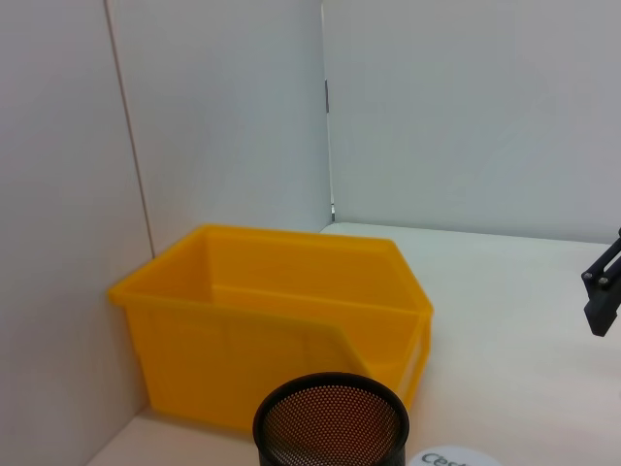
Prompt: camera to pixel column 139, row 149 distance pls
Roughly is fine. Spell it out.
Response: Four hundred sixty-six millimetres

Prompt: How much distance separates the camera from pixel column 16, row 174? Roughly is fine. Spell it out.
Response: Three hundred sixty-six millimetres

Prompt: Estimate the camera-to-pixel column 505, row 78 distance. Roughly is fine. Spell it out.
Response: Seven hundred sixteen millimetres

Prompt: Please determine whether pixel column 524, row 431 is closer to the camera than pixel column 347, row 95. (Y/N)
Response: Y

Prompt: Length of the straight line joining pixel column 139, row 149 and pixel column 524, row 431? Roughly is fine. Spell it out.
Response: Three hundred sixty-five millimetres

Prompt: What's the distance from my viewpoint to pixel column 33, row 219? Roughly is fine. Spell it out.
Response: Three hundred eighty-one millimetres

